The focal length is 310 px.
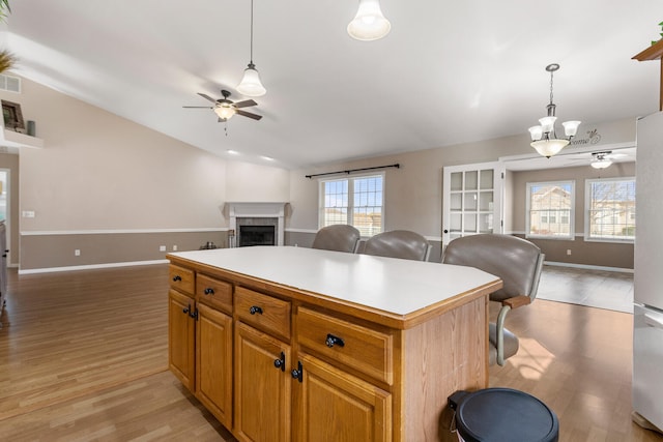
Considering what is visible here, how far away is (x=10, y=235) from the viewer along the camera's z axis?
6.27 m

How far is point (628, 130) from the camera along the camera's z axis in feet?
12.5

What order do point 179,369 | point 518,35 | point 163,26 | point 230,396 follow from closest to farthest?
point 230,396
point 179,369
point 518,35
point 163,26

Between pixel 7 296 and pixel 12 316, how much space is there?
1.18 metres

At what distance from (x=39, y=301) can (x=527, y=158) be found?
703 cm

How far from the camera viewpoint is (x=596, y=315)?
3750 millimetres

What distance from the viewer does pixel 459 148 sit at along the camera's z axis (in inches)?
203

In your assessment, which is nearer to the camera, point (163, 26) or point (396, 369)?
point (396, 369)

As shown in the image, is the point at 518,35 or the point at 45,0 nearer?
the point at 518,35

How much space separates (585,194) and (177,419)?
29.6 feet

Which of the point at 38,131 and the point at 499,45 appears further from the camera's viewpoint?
the point at 38,131

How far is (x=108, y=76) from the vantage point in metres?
4.81

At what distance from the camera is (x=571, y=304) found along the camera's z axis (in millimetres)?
4227

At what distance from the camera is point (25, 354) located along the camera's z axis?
2568mm

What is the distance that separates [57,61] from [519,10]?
6174 millimetres

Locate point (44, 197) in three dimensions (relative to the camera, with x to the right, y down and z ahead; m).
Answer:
(-5.44, -0.45, 5.81)

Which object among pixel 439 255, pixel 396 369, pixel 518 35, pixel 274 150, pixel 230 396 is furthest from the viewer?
pixel 274 150

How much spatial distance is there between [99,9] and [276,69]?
1.92 metres

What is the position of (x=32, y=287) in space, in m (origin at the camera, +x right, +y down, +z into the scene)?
(-4.65, 1.03, 4.78)

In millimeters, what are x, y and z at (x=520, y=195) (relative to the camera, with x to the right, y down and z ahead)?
(5143, -705, 8359)

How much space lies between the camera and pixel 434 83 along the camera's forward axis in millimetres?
3510

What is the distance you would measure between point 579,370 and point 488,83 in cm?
286

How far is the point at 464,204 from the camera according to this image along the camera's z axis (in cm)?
510
